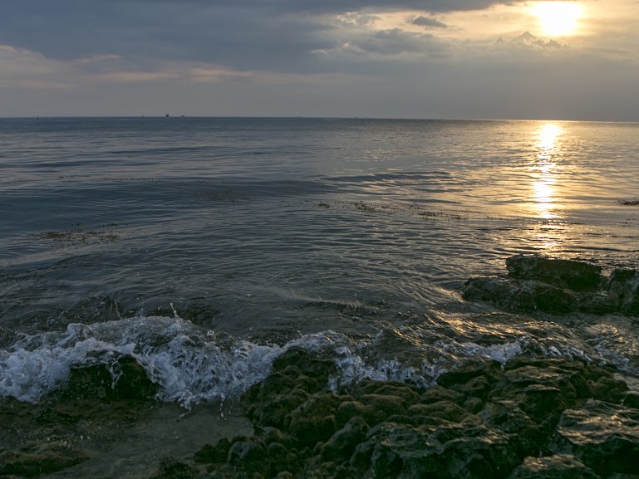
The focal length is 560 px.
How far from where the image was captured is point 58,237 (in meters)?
22.2

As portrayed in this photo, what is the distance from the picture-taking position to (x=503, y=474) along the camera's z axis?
20.6 ft

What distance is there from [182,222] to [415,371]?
17.6 m

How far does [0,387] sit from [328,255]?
12.2m

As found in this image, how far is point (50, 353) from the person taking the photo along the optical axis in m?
10.2

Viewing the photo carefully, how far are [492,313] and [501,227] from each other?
486 inches

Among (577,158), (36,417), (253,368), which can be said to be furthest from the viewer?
(577,158)

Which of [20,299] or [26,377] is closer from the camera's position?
[26,377]

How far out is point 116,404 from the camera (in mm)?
9072

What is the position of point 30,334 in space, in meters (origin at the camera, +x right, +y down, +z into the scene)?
(-6.56, 2.15, 12.01)

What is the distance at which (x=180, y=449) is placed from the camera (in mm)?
7884

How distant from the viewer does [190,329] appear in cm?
1195

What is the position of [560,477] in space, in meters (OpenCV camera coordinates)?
(2.42, 2.42, 5.80)

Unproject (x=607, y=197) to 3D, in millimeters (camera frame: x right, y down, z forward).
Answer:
(17075, -2431, 35277)

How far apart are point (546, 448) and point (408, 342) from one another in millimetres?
5366

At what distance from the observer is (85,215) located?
2766 centimetres

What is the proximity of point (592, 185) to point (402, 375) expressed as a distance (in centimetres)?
3696

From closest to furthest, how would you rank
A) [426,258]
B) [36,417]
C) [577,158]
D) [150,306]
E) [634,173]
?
1. [36,417]
2. [150,306]
3. [426,258]
4. [634,173]
5. [577,158]

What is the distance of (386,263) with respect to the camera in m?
18.6

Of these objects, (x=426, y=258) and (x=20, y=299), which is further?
(x=426, y=258)

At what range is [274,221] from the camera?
2639 centimetres

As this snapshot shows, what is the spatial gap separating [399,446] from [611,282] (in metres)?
11.3

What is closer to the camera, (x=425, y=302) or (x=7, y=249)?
(x=425, y=302)
